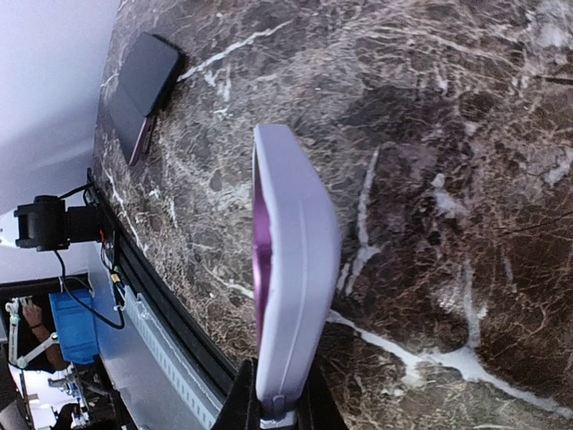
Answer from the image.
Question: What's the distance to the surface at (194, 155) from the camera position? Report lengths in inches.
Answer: about 9.4 inches

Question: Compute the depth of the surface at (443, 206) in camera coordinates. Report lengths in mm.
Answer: about 108 millimetres

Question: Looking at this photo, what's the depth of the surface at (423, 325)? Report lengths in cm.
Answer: about 11.5 centimetres

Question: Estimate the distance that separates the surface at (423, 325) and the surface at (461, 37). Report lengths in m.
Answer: about 0.120 metres

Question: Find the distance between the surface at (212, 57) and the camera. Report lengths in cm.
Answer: about 21.6 centimetres

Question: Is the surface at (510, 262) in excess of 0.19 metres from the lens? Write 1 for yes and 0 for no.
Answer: 0

